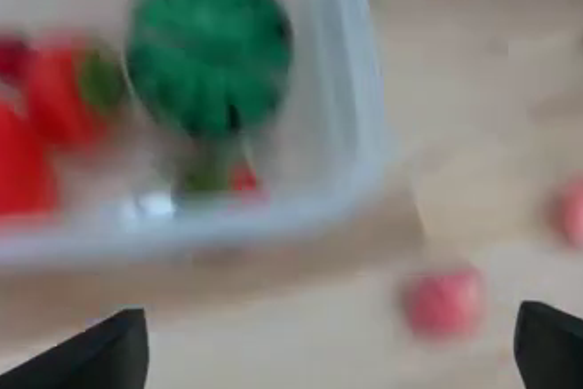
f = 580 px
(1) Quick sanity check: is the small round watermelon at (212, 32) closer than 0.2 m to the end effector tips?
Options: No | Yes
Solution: Yes
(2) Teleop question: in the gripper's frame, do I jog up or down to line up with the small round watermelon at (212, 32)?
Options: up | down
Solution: up
